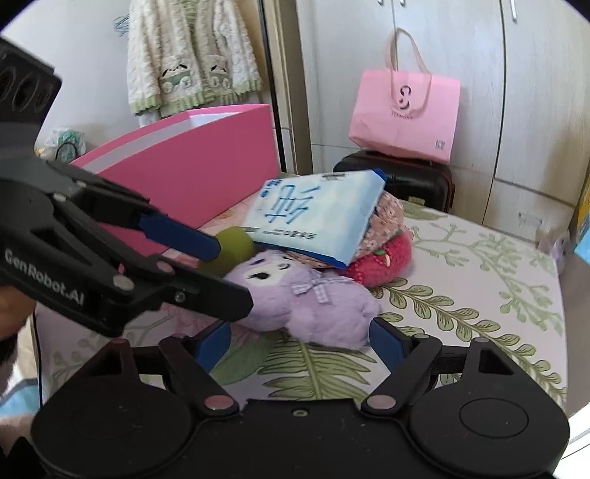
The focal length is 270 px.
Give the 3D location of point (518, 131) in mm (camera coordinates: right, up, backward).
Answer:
(671, 396, -565)

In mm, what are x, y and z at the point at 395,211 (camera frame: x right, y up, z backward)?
(71, 37, -191)

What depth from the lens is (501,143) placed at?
624 mm

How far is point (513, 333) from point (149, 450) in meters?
0.22

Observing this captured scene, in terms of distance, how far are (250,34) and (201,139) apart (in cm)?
108.3

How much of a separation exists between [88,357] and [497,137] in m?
1.02

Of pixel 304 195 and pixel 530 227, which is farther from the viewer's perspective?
pixel 530 227

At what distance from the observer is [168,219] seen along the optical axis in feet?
0.53

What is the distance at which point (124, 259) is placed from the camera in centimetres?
7.7

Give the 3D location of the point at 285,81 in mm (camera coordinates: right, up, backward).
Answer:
(-57, 783, -1015)

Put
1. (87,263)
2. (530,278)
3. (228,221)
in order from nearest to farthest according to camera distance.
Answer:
(87,263), (530,278), (228,221)

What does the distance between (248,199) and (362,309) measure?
236 mm

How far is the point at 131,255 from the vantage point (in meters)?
0.08

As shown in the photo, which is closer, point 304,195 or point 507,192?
point 304,195

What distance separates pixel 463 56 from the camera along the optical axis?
529 mm

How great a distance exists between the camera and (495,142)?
0.64 m

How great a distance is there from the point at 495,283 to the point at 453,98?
64.0 cm

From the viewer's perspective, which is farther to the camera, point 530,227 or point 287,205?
point 530,227

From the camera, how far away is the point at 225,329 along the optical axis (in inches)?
4.98

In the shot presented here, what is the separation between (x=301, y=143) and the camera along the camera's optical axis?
4.028ft

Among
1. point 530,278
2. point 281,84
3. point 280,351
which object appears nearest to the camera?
point 280,351

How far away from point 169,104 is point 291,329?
104.3 centimetres

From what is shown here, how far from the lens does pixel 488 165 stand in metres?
0.69
